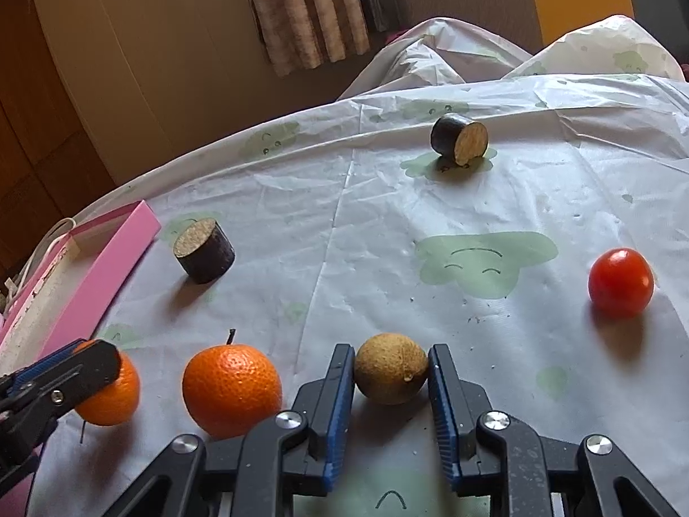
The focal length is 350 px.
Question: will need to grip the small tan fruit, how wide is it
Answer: roughly 0.024 m

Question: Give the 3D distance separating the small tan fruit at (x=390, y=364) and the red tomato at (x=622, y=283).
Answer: roughly 0.092 m

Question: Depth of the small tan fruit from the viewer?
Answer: roughly 0.108 m

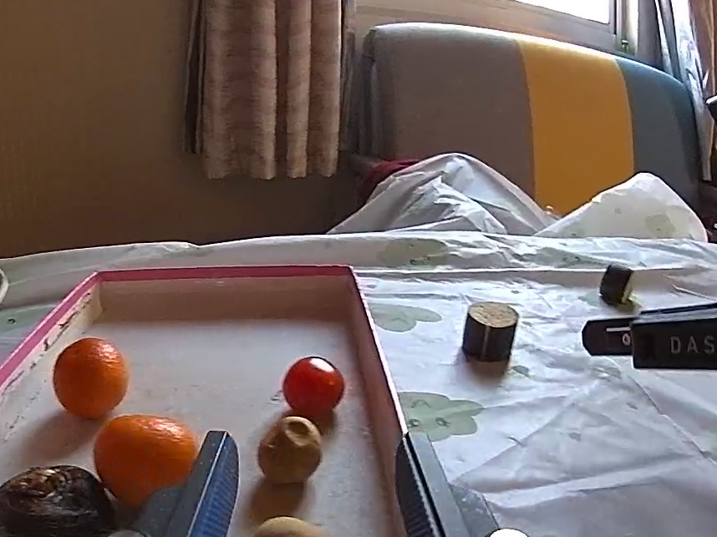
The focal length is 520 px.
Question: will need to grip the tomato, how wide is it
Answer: roughly 0.028 m

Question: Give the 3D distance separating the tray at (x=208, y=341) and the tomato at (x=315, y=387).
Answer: roughly 0.103 m

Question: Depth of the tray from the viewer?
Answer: roughly 0.312 m

